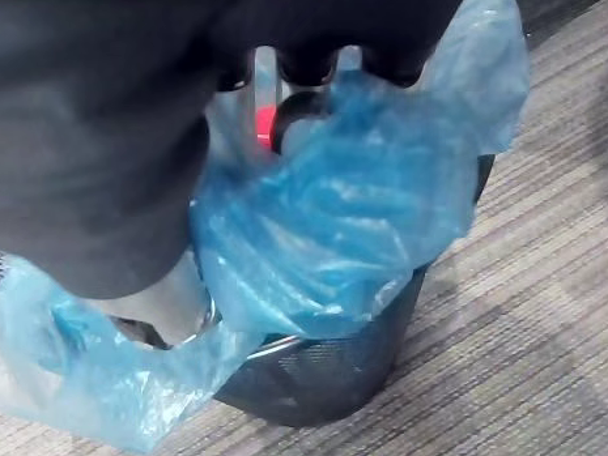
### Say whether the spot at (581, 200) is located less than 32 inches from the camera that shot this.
yes

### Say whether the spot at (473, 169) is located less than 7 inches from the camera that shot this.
yes

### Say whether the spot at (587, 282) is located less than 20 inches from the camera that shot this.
yes

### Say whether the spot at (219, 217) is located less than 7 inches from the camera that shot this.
yes

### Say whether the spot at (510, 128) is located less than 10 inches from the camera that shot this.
yes

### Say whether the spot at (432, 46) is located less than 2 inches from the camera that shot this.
no

